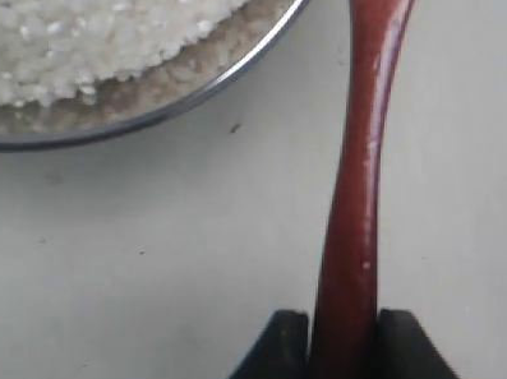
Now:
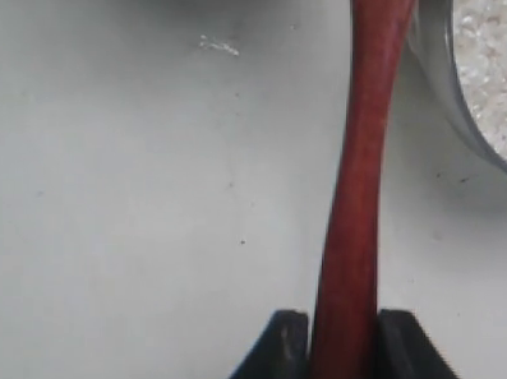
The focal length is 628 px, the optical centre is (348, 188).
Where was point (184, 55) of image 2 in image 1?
out of view
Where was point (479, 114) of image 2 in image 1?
out of view
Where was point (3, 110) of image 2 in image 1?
out of view
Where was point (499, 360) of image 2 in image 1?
[221, 276]
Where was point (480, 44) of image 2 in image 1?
out of view
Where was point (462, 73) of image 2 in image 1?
out of view
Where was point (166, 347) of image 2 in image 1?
out of view
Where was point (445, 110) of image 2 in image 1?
out of view
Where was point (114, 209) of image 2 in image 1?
out of view
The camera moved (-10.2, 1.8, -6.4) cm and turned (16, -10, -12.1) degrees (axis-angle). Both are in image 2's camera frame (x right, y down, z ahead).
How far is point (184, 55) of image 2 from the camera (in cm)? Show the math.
Same point in image 1: out of view, so can't triangulate
Depth by eye ≈ 20.6 cm
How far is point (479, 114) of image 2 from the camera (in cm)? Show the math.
Same point in image 1: out of view, so can't triangulate
Depth by eye ≈ 19.0 cm
